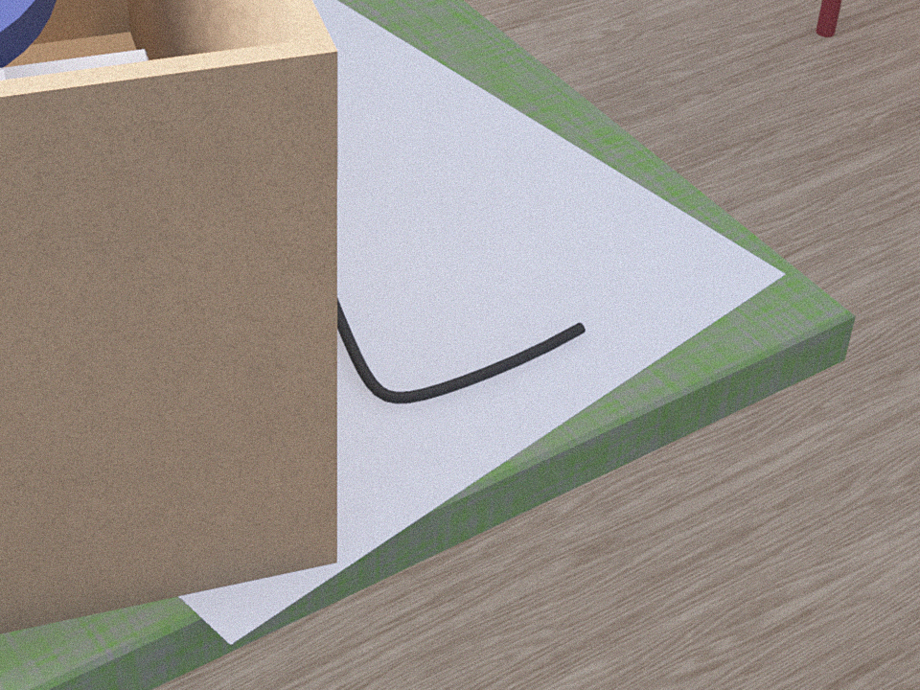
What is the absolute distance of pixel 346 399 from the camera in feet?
2.417

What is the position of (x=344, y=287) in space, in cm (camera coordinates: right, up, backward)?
(-5.0, 2.5, -78.9)

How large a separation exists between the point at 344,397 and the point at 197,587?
0.115 meters

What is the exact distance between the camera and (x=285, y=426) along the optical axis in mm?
617

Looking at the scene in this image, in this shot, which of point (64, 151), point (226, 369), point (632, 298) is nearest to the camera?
point (64, 151)

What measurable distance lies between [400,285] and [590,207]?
4.15 inches

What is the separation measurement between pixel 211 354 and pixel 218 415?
1.08 inches

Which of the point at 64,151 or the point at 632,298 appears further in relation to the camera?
the point at 632,298

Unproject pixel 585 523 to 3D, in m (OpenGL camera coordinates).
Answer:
(0.130, -0.185, -1.894)

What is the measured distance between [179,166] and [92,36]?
41.6 cm

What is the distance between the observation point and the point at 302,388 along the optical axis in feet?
1.994

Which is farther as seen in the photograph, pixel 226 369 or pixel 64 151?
pixel 226 369

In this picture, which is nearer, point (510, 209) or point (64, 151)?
point (64, 151)

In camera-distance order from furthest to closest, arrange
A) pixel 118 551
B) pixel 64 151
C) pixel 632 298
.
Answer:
pixel 632 298, pixel 118 551, pixel 64 151

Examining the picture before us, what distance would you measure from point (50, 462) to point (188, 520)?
0.194ft

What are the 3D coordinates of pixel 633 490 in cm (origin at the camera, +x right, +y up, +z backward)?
(18.4, -15.4, -193.3)

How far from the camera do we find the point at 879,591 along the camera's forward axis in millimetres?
1842

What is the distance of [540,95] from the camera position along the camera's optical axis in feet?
2.978

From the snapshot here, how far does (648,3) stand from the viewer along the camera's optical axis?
2679mm

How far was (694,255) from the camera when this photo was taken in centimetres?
81.7

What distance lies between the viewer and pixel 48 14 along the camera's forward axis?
2.460ft

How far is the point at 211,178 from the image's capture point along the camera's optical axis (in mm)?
541

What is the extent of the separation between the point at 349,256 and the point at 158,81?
0.296 m
